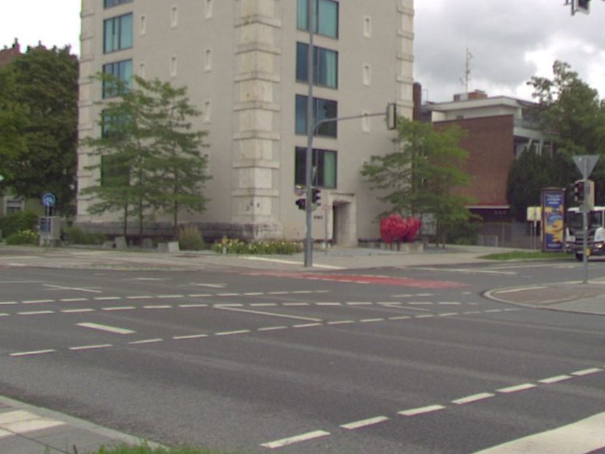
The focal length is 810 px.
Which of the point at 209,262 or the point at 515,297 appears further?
the point at 209,262

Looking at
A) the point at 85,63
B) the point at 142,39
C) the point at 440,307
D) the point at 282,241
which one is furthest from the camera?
the point at 85,63

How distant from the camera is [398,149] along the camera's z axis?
155 feet

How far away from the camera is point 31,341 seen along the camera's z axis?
1152 centimetres

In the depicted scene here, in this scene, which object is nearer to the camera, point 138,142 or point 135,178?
point 138,142

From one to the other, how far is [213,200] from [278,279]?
15224 millimetres

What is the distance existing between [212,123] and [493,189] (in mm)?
26283

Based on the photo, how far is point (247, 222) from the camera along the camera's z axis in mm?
42741

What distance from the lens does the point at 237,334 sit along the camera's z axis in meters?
12.2

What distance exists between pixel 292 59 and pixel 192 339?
112ft

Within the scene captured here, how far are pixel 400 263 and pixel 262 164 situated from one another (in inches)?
345

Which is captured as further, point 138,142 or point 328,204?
point 328,204

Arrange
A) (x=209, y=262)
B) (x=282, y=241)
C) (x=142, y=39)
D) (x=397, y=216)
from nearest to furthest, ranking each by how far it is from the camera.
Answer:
(x=209, y=262) → (x=282, y=241) → (x=397, y=216) → (x=142, y=39)

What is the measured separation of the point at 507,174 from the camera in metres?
61.2

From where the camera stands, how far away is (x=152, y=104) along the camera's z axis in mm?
49083

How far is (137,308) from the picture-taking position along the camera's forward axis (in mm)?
16525

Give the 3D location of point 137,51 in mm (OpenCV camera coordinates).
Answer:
(-9919, -10343, 50387)

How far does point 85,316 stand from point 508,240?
49897 millimetres

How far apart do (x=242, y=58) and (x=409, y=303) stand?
26373 millimetres

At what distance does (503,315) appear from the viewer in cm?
1672

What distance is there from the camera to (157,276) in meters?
30.3

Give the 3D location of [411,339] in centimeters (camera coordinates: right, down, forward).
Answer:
(160, 159, 1177)

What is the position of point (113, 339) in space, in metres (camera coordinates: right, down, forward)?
(-2.57, 1.49, 11.59)
